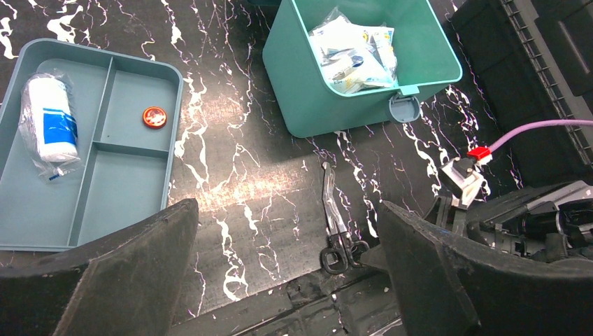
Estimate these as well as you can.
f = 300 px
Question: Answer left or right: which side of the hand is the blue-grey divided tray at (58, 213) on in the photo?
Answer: left

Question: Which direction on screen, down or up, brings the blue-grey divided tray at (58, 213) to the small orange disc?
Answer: up

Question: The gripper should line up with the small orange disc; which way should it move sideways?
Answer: left

